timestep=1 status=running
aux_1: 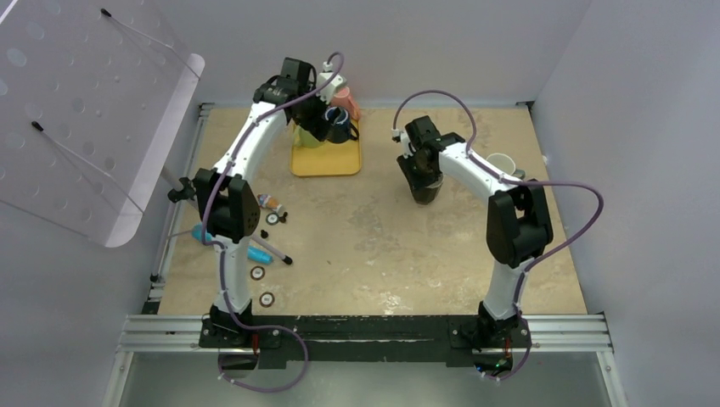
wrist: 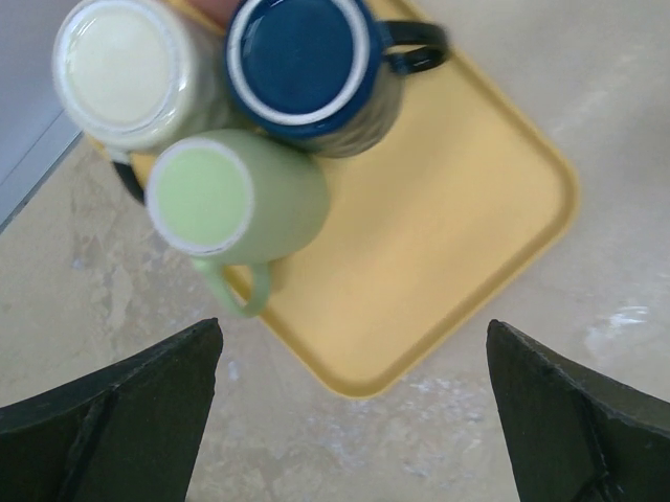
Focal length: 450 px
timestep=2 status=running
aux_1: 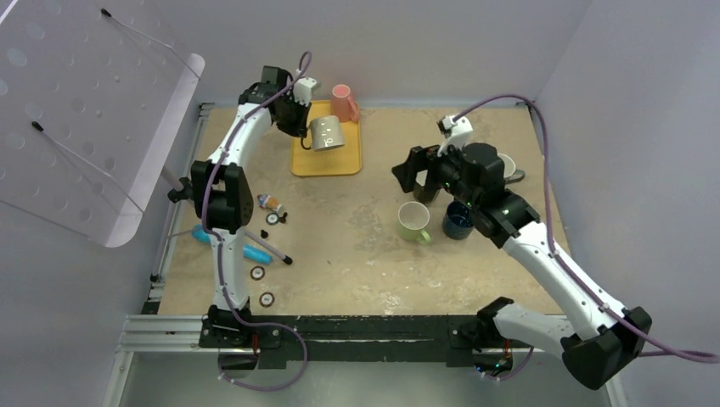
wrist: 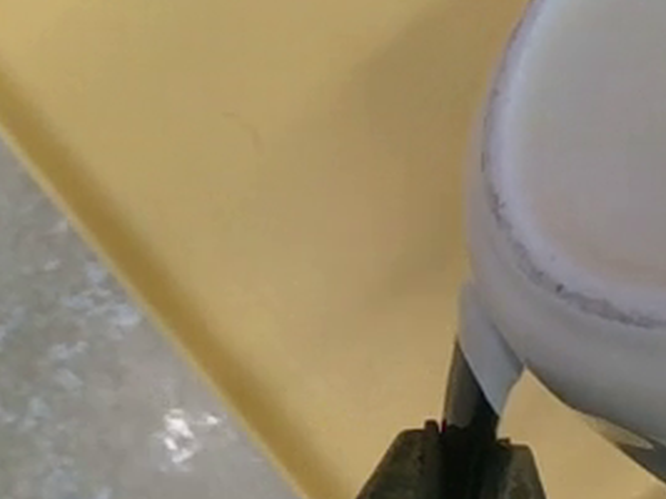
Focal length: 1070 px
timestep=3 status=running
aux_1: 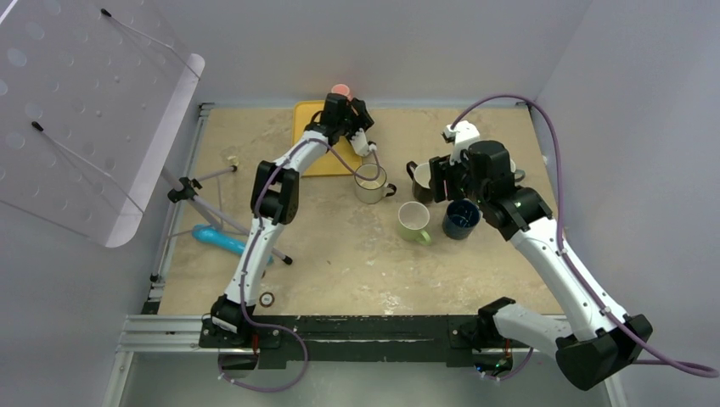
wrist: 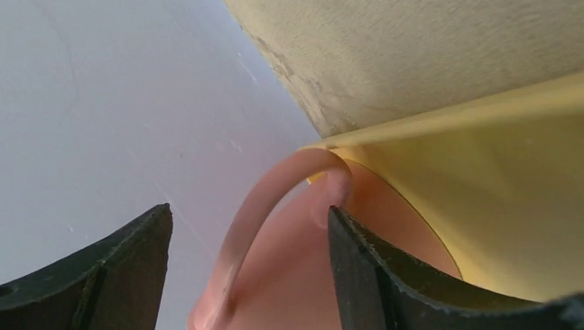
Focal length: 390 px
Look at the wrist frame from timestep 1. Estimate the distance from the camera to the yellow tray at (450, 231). 29.7 cm
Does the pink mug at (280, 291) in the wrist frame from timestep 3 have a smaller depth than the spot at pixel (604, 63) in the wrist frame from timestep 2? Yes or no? No
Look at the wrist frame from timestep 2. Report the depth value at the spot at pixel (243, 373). 26.1 cm
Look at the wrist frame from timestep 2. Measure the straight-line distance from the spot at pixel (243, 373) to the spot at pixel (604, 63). 16.5 cm
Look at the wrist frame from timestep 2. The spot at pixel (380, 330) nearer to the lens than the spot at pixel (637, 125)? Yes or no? No
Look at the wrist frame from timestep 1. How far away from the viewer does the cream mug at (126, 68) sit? 24.4 cm
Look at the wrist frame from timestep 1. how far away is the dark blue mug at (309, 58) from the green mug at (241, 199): 7.6 cm
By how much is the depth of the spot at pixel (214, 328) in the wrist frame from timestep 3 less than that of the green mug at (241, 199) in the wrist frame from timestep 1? 7.7 cm
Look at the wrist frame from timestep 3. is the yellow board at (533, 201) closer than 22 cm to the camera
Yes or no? Yes
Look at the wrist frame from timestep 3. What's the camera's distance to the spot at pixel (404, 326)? 7.0 cm
